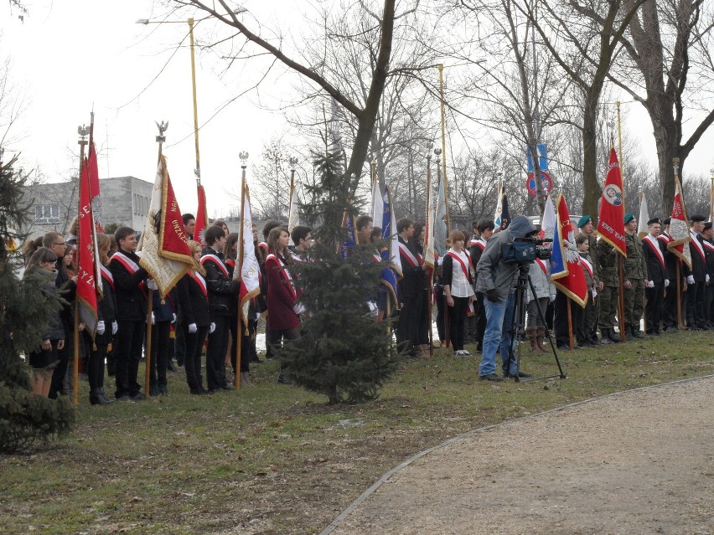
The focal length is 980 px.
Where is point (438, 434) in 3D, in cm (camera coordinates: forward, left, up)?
(877, -73, -150)

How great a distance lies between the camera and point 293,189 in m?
18.5

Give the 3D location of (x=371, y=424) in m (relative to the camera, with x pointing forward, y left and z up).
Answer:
(9.22, -0.14, -1.48)

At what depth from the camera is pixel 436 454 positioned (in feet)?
25.5

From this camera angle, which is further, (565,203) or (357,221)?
(565,203)

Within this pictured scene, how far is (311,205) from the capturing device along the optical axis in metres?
10.3

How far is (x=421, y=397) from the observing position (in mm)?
11023

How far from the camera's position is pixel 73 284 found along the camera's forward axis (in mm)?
10609

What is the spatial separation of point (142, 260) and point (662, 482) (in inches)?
271

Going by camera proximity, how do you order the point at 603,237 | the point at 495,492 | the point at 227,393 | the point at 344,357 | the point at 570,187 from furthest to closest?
the point at 570,187, the point at 603,237, the point at 227,393, the point at 344,357, the point at 495,492

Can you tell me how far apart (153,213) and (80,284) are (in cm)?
179

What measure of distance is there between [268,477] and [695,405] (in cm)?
482

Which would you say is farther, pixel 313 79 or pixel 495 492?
pixel 313 79

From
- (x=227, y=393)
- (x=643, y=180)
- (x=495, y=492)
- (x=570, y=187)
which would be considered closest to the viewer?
(x=495, y=492)

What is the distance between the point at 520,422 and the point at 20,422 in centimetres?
443

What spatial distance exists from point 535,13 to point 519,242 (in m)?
11.7

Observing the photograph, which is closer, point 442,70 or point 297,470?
point 297,470

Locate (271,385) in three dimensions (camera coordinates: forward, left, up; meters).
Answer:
(13.02, 1.13, -1.58)

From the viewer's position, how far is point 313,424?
9320mm

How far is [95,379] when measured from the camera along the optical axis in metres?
11.2

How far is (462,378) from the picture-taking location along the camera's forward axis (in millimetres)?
12945

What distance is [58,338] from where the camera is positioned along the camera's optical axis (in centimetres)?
995

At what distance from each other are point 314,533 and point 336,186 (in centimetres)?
516
